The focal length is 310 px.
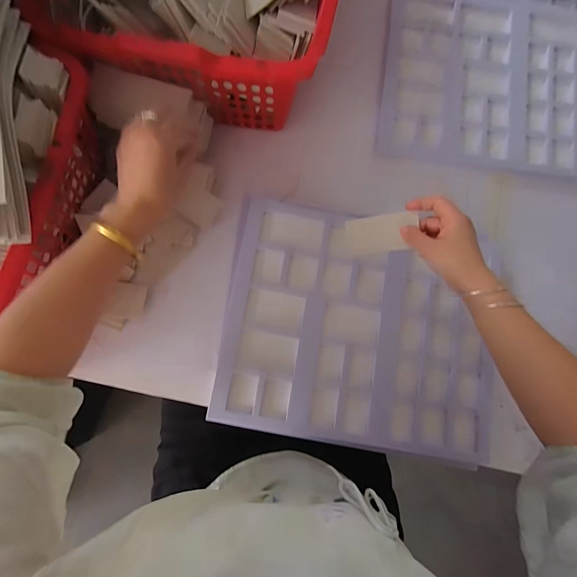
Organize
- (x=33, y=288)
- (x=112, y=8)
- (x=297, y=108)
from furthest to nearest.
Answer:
(x=297, y=108), (x=112, y=8), (x=33, y=288)

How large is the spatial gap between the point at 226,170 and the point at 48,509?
0.48 meters

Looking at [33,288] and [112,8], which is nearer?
[33,288]

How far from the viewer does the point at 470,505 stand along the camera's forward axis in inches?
38.68

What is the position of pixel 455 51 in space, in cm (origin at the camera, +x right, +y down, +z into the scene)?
(30.9, -43.9, 60.1)

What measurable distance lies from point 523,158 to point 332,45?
0.41 metres

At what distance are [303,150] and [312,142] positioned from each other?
24 millimetres

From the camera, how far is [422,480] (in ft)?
3.65

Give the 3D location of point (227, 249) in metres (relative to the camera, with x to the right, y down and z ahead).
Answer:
(-0.106, -0.067, 0.532)

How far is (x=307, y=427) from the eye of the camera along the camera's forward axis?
0.45 metres

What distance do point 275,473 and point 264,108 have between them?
539 millimetres

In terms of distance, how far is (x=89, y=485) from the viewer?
106.8 centimetres

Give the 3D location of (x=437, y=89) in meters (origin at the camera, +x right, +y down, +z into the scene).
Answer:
(0.272, -0.365, 0.590)

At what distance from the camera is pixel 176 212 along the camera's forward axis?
0.50 metres

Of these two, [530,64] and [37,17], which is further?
[530,64]

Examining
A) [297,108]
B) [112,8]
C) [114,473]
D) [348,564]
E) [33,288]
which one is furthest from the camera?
[114,473]

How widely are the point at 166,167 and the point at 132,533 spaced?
0.34 meters

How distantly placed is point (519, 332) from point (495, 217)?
1.067 ft

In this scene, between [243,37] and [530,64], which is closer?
[243,37]

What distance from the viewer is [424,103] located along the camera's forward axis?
1.928 ft

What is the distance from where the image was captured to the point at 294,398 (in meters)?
0.46

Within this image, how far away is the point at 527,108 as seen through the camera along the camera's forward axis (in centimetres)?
60.4

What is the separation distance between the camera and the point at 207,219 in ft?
1.69
